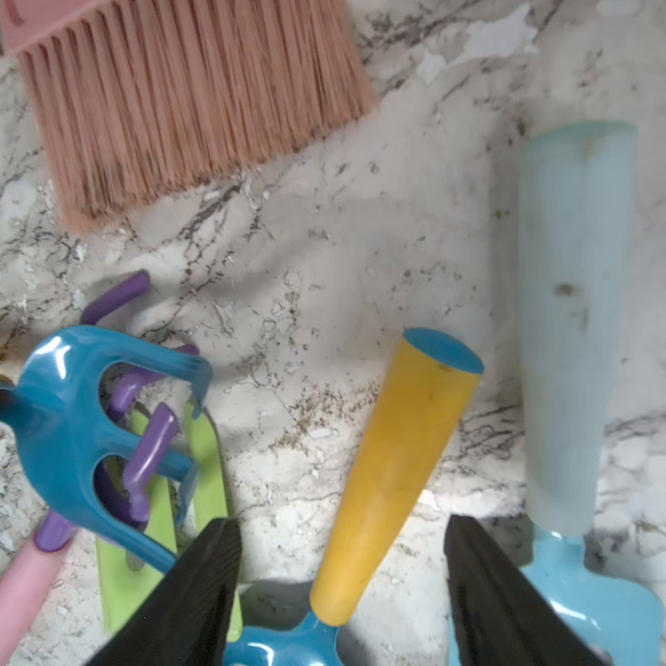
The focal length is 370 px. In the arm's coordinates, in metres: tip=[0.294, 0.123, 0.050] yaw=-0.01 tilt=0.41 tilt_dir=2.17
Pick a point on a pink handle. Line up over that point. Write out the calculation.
Pink handle: pixel (8, 611)
Where the gripper would land: (352, 489)
Gap right in the picture ≈ -0.161 m
Gap up in the picture ≈ -0.080 m
Picture right, in the arm's axes = (cos(yaw), sin(yaw)) = (cos(-0.01), sin(-0.01)) = (1.000, -0.010)
Picture up, in the arm's axes = (-sin(yaw), cos(yaw)) = (0.010, 1.000)
Move = gap right × picture right + gap up × picture up = -0.161 × (1.000, -0.010) + (-0.080) × (0.010, 1.000) = (-0.162, -0.078) m
New position = tip + move = (0.294, 0.123) + (-0.162, -0.078) = (0.132, 0.045) m
Distance to move = √((-0.162)² + (-0.078)²) = 0.180 m
Lined up to begin with (within 0.02 m)? 0.180 ≥ 0.02, so no
